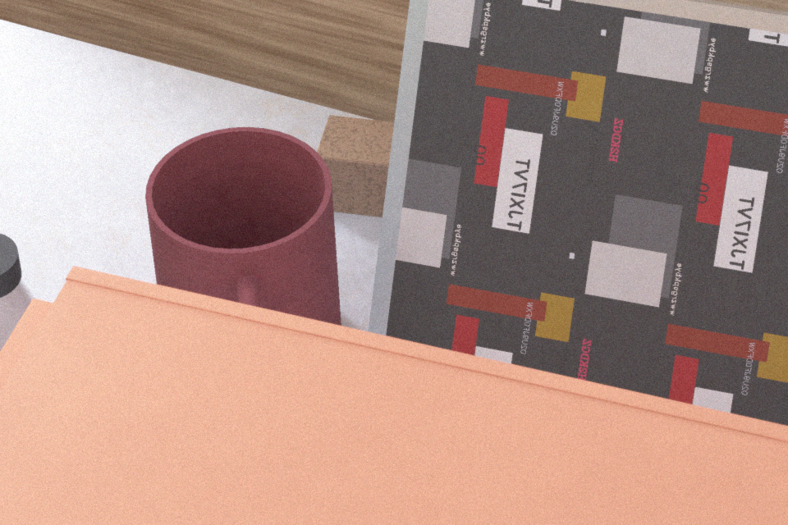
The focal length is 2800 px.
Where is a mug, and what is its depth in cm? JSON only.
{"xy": [243, 212], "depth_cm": 135.5}
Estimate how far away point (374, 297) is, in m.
1.32
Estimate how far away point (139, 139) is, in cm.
146.8
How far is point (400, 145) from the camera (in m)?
1.30
